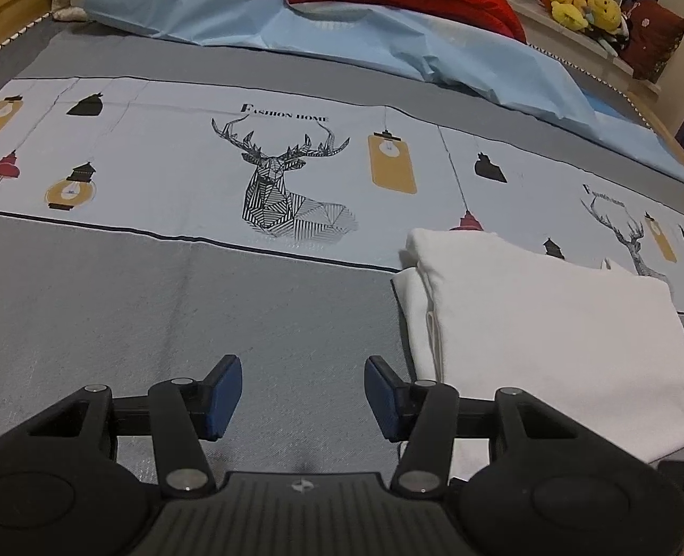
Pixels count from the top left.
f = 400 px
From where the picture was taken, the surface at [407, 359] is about 35.0 centimeters away.
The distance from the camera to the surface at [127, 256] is 34.2 centimeters.
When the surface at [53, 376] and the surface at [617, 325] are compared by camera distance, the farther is the surface at [617, 325].
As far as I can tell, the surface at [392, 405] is 10.3 centimeters from the camera.
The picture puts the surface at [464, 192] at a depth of 51.8 centimeters.
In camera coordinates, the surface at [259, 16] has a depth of 64.9 centimeters.
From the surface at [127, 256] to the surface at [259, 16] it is 58.7 centimeters.
